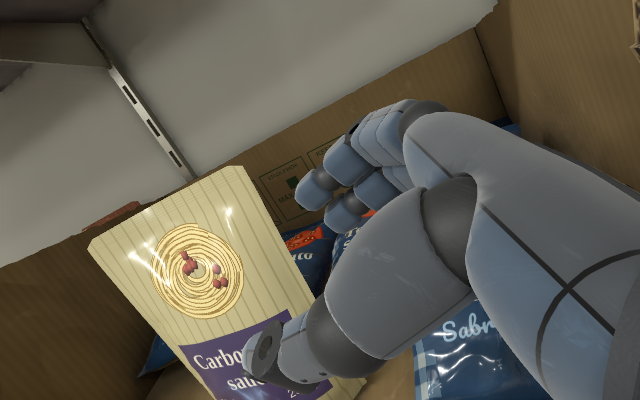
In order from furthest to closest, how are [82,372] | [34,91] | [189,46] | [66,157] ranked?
[66,157], [34,91], [189,46], [82,372]

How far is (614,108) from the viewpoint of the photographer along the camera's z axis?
0.17 meters

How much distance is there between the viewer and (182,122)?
19.32 inches

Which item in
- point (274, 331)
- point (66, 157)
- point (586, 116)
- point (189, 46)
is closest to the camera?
point (274, 331)

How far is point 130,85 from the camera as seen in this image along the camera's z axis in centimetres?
47.3

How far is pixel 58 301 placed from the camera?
0.33 meters

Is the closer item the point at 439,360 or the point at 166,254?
the point at 439,360

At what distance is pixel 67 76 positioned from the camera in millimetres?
492

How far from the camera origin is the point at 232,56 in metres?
0.44

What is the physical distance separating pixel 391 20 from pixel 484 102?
0.448ft

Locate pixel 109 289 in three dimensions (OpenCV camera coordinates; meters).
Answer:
(-0.227, 0.097, 0.386)

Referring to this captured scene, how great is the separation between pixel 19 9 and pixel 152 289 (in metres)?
0.33

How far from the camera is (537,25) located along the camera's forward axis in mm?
208

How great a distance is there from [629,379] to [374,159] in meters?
0.11

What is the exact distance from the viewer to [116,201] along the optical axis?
22.44 inches

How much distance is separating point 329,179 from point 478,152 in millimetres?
92

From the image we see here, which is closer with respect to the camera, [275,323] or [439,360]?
[275,323]

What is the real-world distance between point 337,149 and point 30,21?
1.400 feet

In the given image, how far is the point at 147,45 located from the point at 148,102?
2.87 inches

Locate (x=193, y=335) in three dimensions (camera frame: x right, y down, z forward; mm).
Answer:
(-86, 92, 242)

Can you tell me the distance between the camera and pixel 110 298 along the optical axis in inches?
15.10

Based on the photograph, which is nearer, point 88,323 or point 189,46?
point 88,323

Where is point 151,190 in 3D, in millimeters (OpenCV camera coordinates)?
(-258, -15, 549)
